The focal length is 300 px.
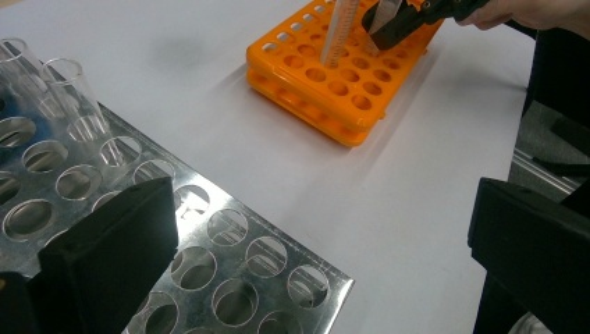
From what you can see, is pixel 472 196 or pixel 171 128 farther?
pixel 472 196

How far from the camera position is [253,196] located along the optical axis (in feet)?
0.780

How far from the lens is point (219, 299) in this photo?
12.8 cm

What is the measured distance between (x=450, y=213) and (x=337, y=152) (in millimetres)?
112

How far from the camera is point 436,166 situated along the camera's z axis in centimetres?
28.9

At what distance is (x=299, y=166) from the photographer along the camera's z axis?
0.261 meters

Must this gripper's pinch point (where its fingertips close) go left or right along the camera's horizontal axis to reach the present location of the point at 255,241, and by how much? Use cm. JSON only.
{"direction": "left", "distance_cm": 2.9}

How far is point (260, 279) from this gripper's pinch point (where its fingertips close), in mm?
54

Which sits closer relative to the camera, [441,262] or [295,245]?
[295,245]

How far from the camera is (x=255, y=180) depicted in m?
0.246

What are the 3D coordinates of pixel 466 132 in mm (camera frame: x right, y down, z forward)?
(184, -37, 322)

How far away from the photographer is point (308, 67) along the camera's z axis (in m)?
0.256

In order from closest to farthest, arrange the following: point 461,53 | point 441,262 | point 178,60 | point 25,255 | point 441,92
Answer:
point 25,255, point 441,262, point 178,60, point 441,92, point 461,53

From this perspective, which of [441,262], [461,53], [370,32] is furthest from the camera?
[461,53]

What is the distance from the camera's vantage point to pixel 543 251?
0.065 metres

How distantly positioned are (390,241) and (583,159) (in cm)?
167.2

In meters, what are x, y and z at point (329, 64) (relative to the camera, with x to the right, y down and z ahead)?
(0.029, -0.088, 0.259)

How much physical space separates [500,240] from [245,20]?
356 mm

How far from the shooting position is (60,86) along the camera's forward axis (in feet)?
0.561

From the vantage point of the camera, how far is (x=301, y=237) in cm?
22.7

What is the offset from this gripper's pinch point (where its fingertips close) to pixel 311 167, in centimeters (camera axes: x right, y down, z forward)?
(0.4, -0.7, 14.9)

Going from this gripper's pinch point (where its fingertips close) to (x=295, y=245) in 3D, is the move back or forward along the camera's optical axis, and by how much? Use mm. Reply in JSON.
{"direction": "forward", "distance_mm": 34}

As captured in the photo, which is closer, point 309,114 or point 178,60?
point 309,114

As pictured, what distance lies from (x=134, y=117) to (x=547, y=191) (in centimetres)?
151.6

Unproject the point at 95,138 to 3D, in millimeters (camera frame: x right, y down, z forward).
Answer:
(-105, -15, 158)

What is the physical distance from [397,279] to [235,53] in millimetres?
266

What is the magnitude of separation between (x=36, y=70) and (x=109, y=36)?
15.1 centimetres
